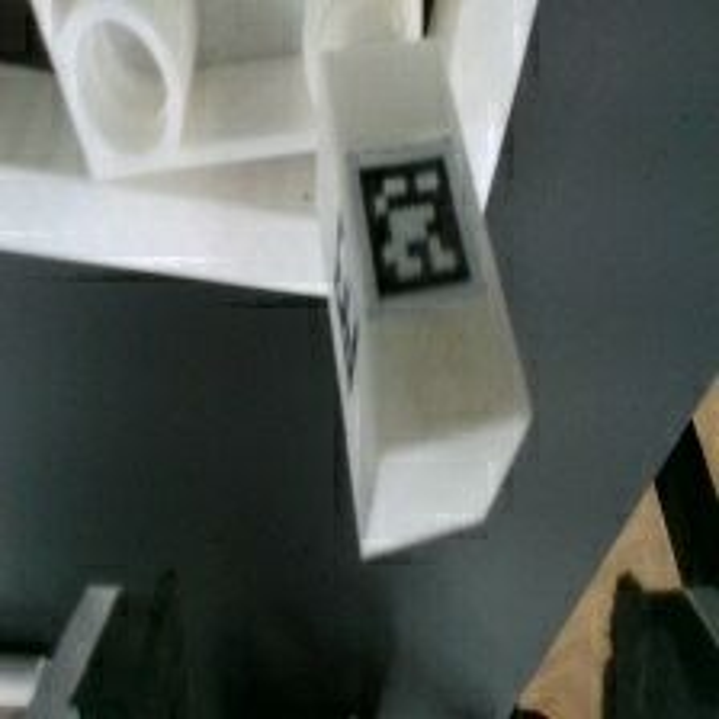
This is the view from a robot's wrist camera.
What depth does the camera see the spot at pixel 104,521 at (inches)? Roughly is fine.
About 12 inches
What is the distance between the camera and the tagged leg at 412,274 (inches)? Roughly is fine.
About 4 inches
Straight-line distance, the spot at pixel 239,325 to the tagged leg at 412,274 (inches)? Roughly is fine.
About 6 inches
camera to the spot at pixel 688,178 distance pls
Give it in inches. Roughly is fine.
About 8 inches
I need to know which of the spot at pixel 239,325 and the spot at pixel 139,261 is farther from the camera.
The spot at pixel 239,325
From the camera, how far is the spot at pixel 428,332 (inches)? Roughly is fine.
About 4 inches
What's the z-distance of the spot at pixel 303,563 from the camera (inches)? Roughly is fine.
About 13 inches
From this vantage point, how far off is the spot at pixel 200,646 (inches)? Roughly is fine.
About 15 inches
